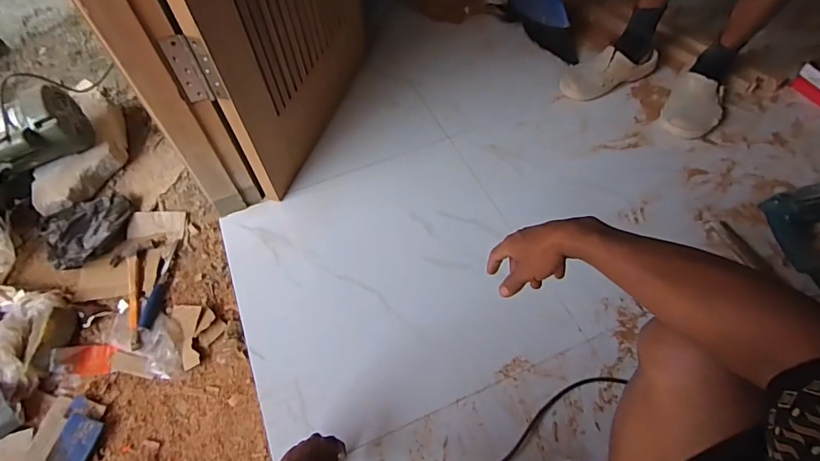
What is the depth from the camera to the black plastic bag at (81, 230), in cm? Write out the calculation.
Edge pixels: (47, 249), (134, 210)
Actual size across the line of sight ≈ 22.5 cm
Size in pixels = sqrt((134 - 47)^2 + (249 - 210)^2) = 95 px
Focal length ≈ 450 px
Depth = focal length * actual size / size in pixels = 450 * 22.5 / 95 = 106.6 cm
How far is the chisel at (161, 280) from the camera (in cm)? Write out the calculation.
Edge pixels: (180, 241), (141, 328)
Actual size across the line of sight ≈ 20.9 cm
Size in pixels = sqrt((180 - 141)^2 + (328 - 241)^2) = 95 px
Depth = focal length * actual size / size in pixels = 450 * 20.9 / 95 = 99.0 cm
